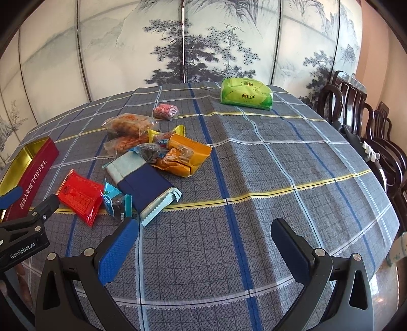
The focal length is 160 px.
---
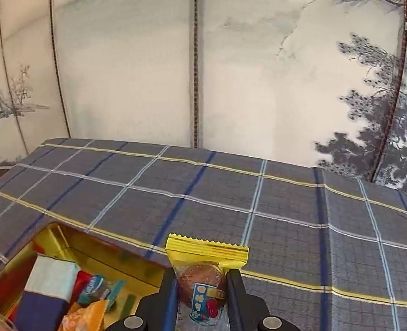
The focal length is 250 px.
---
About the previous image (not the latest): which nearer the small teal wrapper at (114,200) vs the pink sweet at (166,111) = the small teal wrapper
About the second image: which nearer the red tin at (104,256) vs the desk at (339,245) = the red tin
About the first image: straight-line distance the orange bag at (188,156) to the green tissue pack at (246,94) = 26.8 centimetres
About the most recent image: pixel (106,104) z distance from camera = 72.2 centimetres
